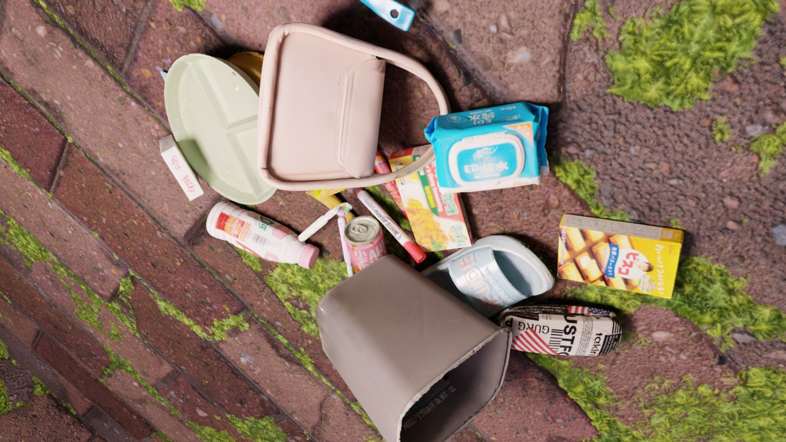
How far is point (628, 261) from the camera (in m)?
0.686
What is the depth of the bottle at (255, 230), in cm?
97.6
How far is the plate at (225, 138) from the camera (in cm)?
81.8
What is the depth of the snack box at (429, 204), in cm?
77.6
